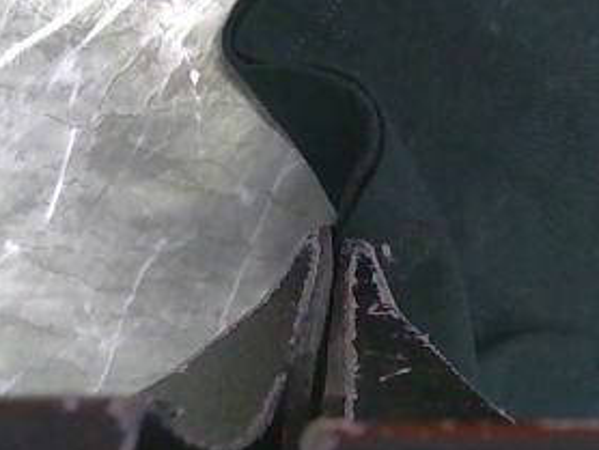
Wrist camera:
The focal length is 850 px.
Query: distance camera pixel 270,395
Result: Estimated at 3.2 in.
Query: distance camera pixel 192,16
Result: Estimated at 7.1 in.
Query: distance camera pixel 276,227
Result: Estimated at 8.0 in.
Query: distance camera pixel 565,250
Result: Estimated at 9.4 in.
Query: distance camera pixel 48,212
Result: Estimated at 7.2 in.
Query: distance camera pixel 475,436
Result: Estimated at 1.3 in.
